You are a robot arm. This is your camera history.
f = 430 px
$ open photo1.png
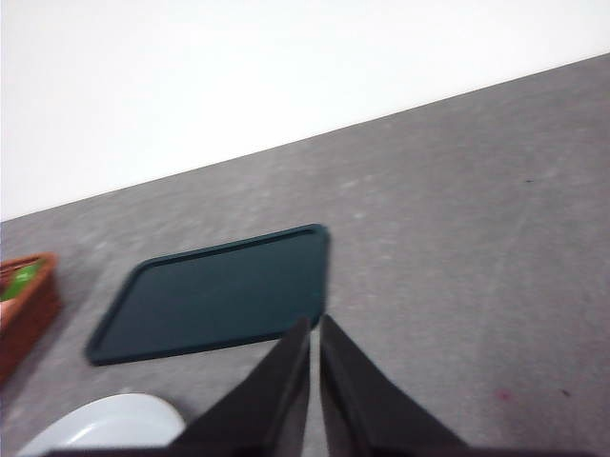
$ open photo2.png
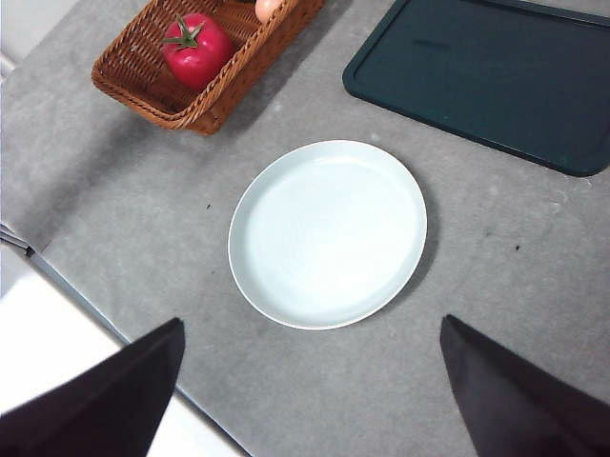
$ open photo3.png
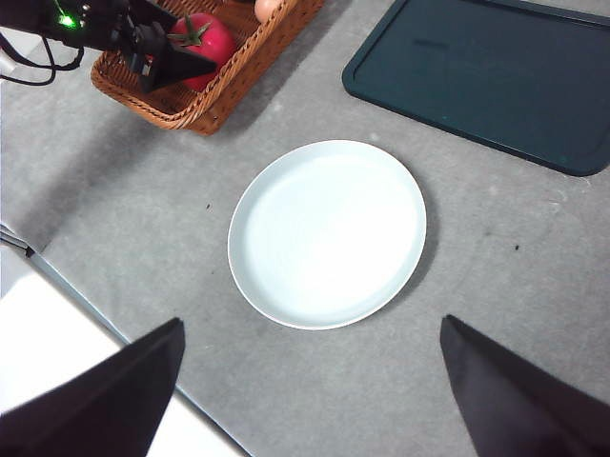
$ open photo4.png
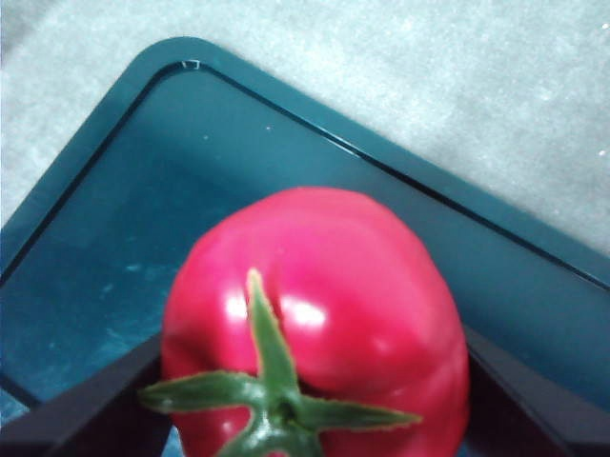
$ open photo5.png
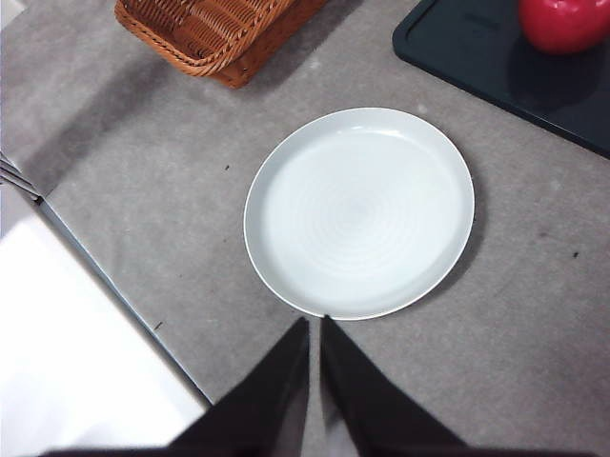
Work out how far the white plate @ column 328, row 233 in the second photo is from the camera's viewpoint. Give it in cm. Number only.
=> 40.0
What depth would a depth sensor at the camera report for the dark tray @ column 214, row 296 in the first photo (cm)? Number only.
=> 47.0
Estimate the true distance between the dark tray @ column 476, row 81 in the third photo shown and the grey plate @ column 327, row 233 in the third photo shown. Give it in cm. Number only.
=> 20.7
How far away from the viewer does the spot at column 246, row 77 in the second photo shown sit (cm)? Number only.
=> 48.4
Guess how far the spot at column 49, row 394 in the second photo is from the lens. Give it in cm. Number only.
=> 8.2
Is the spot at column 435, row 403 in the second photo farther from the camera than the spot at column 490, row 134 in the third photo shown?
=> No
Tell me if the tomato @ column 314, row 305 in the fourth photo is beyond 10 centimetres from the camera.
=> No
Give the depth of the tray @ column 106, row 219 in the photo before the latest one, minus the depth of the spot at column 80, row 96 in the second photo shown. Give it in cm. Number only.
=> -43.8
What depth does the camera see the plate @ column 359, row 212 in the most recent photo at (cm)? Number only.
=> 35.5
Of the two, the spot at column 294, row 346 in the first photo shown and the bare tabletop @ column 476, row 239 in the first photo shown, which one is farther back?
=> bare tabletop @ column 476, row 239 in the first photo shown
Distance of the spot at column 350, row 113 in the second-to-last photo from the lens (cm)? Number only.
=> 17.8
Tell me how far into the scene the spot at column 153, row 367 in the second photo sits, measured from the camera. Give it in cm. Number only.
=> 10.2
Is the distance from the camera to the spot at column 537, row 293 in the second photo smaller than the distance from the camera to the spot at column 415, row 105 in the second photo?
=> Yes
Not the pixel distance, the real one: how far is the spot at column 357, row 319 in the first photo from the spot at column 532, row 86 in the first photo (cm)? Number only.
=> 48.5
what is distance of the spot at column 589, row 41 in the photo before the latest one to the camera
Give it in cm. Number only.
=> 18.5
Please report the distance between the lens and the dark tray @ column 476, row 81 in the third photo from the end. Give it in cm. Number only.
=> 41.7
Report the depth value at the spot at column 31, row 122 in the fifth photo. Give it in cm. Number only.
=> 53.0
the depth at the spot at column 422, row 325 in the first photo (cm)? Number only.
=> 35.8
